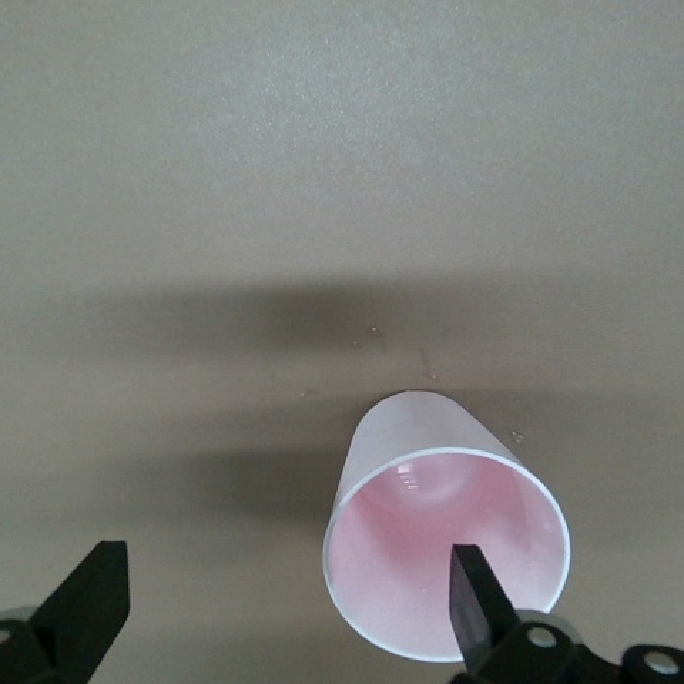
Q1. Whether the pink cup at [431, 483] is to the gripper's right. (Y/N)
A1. Y

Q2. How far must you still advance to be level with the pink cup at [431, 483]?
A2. 3.1 in

